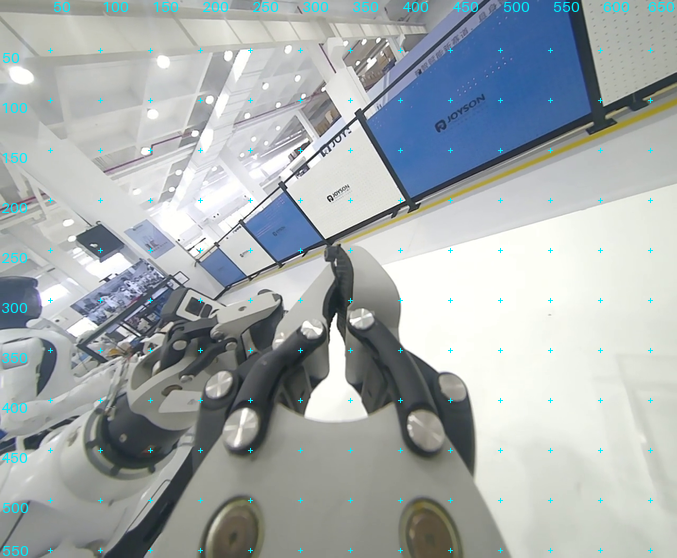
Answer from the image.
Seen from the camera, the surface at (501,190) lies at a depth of one hundred eighty centimetres.
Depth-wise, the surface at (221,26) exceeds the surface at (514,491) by four hundred fifty-five centimetres.
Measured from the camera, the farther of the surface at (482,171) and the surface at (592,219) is the surface at (482,171).
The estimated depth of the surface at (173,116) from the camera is five hundred fifty-six centimetres.
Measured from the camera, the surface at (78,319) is four hundred fifteen centimetres away.
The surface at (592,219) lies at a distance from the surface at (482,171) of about two hundred eleven centimetres.
